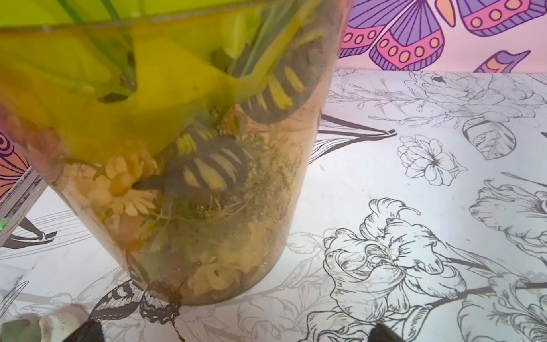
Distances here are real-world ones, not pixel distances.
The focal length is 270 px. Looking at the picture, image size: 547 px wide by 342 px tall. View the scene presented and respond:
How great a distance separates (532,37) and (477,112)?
16.4 cm

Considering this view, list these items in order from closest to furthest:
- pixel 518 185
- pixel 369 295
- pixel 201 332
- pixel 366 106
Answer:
pixel 201 332
pixel 369 295
pixel 518 185
pixel 366 106

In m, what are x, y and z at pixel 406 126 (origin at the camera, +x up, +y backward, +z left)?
(0.044, -0.314, -0.138)

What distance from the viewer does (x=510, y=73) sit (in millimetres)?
403

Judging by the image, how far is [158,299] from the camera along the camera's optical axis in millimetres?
168

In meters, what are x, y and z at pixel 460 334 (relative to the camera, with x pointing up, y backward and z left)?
(-0.092, -0.174, -0.110)

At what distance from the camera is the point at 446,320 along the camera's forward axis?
7.02 inches

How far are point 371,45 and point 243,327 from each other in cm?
38.8

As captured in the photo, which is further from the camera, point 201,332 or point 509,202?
point 509,202

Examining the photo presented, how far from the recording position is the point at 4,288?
6.37 inches

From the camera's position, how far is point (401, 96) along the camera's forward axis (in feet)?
1.164

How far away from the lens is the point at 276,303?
0.175 metres

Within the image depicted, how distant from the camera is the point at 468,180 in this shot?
0.263 m

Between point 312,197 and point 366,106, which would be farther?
point 366,106

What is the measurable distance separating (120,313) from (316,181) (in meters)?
0.184

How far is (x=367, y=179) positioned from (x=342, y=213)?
1.85 inches

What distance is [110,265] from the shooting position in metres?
0.181

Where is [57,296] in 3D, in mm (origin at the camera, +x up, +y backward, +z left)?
(-81, -163, 150)

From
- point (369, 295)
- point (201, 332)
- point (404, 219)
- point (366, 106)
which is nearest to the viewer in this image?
point (201, 332)

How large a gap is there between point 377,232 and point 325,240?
0.136 feet

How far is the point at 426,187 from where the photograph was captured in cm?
25.4

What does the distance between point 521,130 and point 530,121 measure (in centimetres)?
2.2

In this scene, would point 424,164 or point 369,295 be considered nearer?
point 369,295
